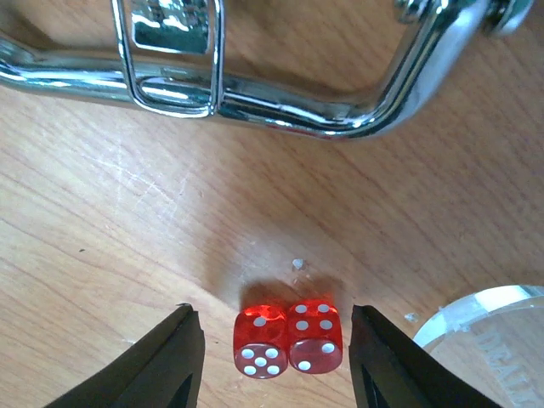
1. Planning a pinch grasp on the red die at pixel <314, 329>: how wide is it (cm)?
1.5 cm
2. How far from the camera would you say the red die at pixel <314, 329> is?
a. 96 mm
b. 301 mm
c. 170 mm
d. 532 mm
a
